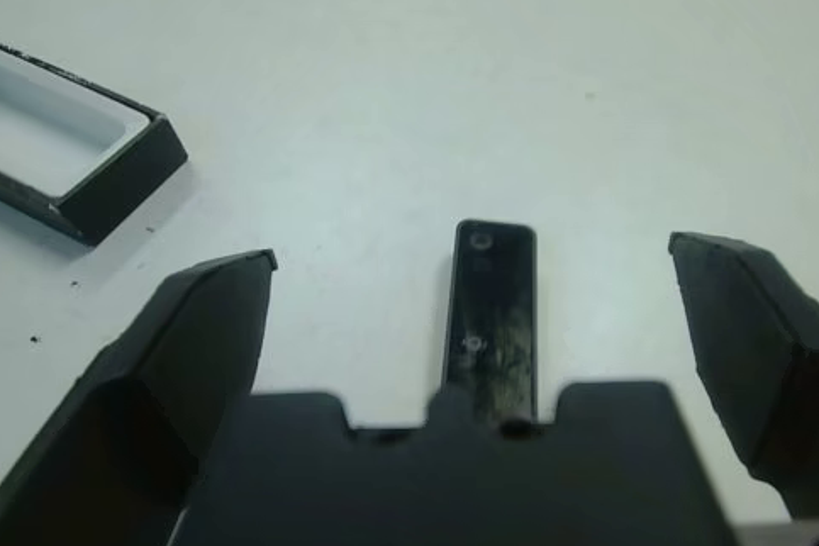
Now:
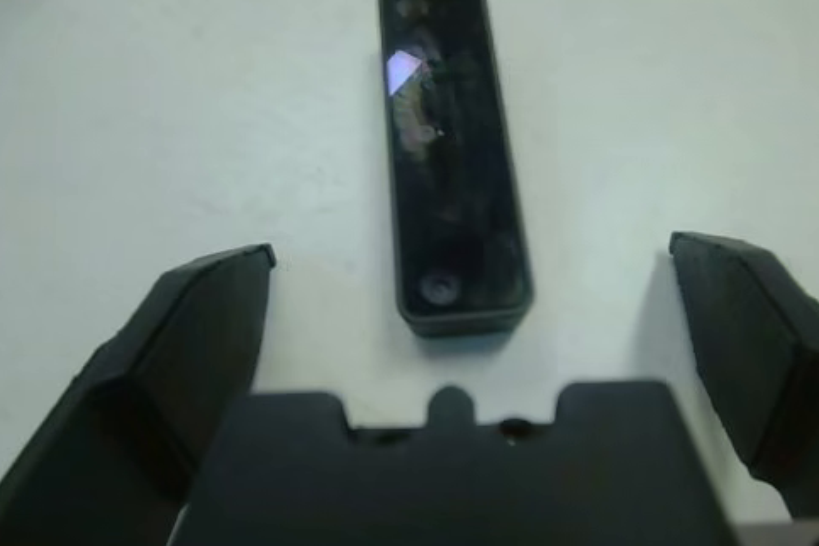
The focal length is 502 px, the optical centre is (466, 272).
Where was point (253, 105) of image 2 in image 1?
[421, 315]
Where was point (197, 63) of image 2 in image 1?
[369, 280]
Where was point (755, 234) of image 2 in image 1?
hidden
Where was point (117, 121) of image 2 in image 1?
[315, 333]
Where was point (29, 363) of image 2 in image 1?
out of view
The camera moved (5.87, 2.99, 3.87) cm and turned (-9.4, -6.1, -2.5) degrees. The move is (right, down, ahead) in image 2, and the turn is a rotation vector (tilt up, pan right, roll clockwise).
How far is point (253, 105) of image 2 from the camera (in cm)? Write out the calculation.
Same point in image 1: (421, 315)
Lens distortion: small
Without the rotation = (421, 315) rotated by (9.4, 6.1, 2.5) degrees = (475, 232)
Disparity in x = 475 - 253 = 222 px
Pixels from centre = 475 - 466 = 9 px
Depth = (focal length * move right - pixels from centre * move ahead) / disparity = (502 * 5.87 - 9 * 3.87) / 222 = (2946.74 - 34.83) / 222 = 2911.91 / 222 = 13.1 cm
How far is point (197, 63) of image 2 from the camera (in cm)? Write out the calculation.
Same point in image 1: (369, 280)
Lens distortion: small
Without the rotation = (369, 280) rotated by (9.4, 6.1, 2.5) degrees = (424, 194)
Disparity in x = 424 - 197 = 227 px
Pixels from centre = 424 - 466 = -42 px
Depth = (focal length * move right - pixels from centre * move ahead) / disparity = (502 * 5.87 - (-42) * 3.87) / 227 = (2946.74 - (-162.54)) / 227 = 3109.28 / 227 = 13.7 cm
